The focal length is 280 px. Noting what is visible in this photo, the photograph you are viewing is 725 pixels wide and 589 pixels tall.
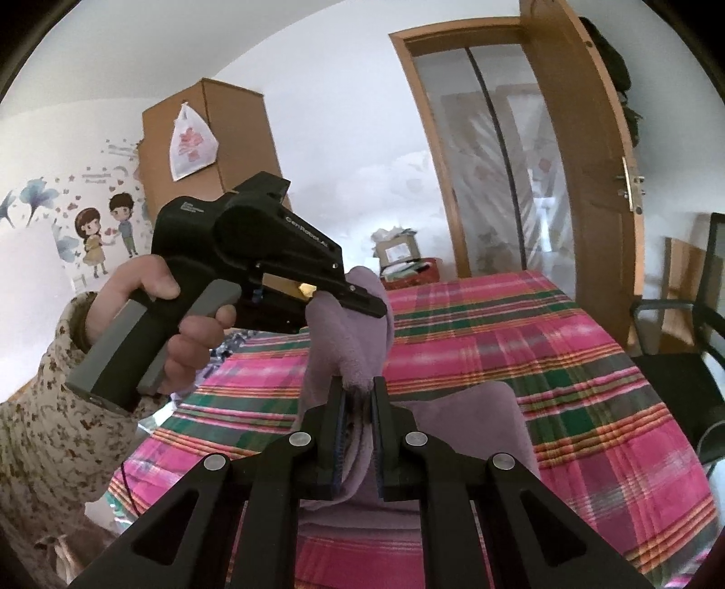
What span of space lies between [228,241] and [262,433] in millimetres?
289

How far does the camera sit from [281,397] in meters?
0.420

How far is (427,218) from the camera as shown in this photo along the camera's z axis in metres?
1.489

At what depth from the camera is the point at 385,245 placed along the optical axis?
1.502m

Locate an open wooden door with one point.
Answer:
[585, 150]

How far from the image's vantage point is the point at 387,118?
1.310 meters

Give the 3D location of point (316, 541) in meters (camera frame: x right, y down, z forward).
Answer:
(-0.039, 0.199, 0.179)

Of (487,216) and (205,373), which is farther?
(487,216)

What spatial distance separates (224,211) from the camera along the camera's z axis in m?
0.140

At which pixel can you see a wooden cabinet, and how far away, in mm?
(213, 141), 1031 mm

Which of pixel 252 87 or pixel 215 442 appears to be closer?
pixel 215 442

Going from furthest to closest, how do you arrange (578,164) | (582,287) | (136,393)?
(582,287) → (578,164) → (136,393)

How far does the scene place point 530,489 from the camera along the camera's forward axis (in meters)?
0.050

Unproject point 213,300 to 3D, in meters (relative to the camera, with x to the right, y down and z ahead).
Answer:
(-0.089, -0.007, 0.150)

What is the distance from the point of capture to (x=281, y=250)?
168 millimetres

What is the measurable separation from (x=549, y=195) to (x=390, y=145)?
1075mm

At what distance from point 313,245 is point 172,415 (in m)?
0.487

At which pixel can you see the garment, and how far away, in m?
[471,417], 0.234 m

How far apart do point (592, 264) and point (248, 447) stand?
1.655 metres

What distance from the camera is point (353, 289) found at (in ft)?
0.694
